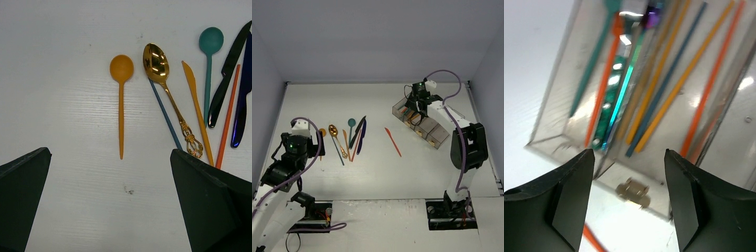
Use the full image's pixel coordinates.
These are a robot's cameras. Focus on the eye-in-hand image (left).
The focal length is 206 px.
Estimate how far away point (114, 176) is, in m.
0.330
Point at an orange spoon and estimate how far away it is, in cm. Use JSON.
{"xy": [121, 69], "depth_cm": 35.0}
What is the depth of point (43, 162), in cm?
13.9
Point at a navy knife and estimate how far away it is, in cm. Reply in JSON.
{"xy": [245, 84], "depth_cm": 34.4}
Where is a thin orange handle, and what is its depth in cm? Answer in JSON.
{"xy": [228, 113], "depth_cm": 33.6}
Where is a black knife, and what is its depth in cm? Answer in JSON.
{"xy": [230, 68], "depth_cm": 34.9}
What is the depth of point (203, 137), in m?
0.331
